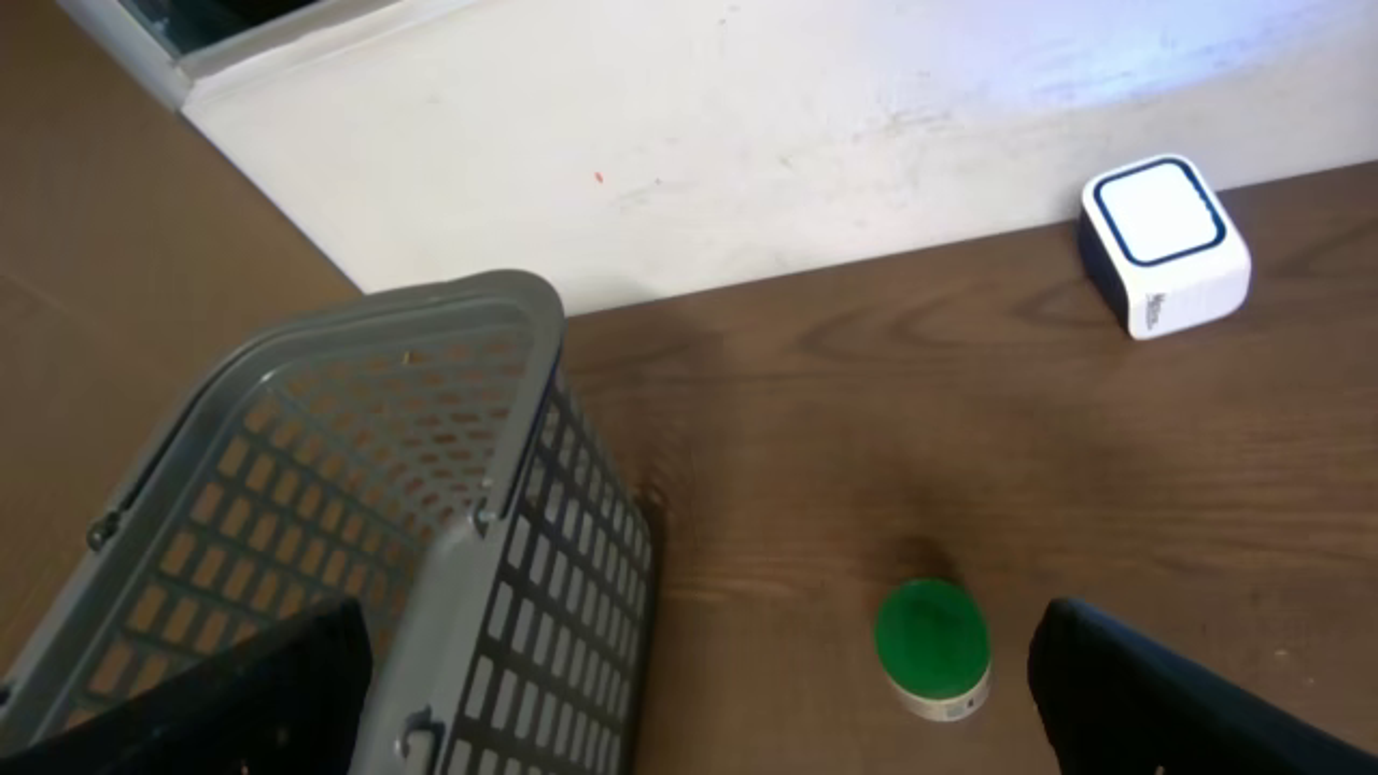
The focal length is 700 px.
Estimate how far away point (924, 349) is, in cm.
63.2
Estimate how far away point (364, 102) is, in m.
0.636
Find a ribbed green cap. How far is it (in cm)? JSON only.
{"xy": [931, 625], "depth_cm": 41.4}
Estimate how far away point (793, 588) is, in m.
0.542
